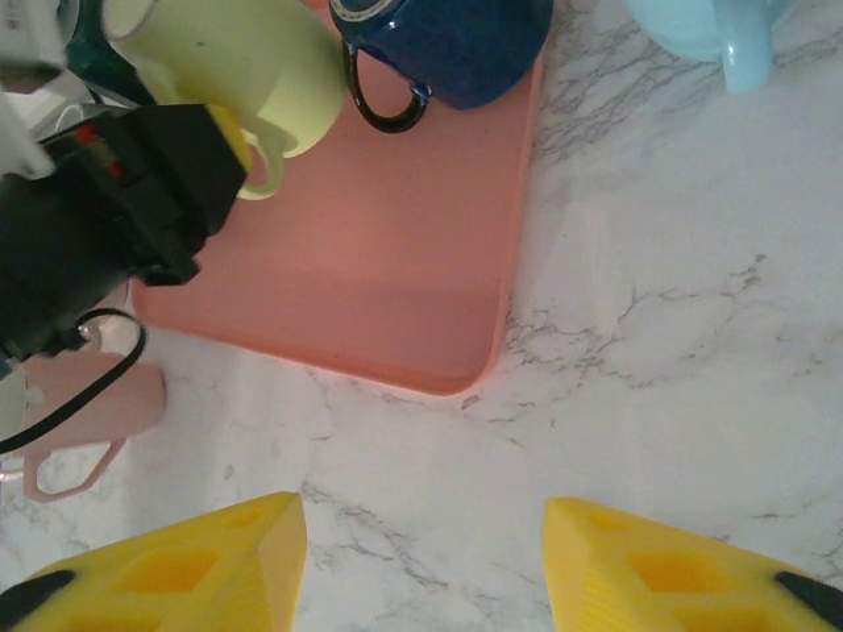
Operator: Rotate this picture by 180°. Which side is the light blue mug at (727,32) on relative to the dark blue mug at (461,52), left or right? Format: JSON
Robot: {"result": "left"}
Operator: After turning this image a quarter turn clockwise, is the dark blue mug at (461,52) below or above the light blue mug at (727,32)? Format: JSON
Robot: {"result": "above"}
